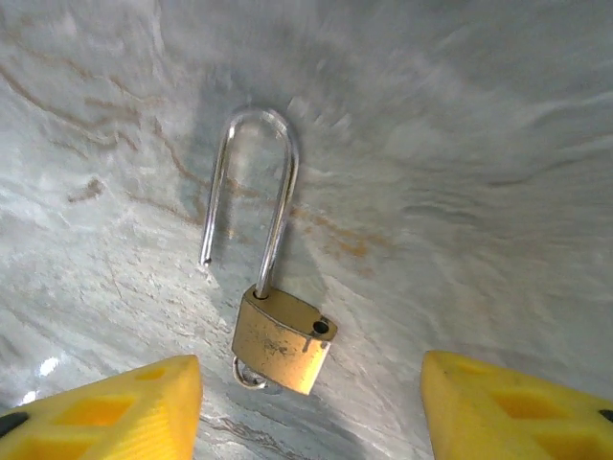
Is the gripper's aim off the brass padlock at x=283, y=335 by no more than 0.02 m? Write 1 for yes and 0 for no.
1
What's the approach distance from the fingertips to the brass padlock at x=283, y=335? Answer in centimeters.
1.6
